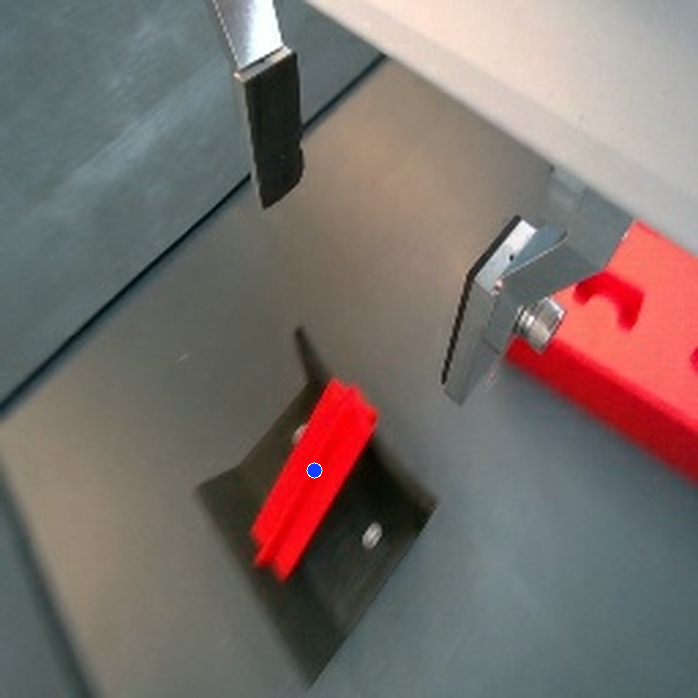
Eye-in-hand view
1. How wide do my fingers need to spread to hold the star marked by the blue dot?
0.038 meters wide.
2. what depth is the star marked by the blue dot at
0.261 meters, roughly.
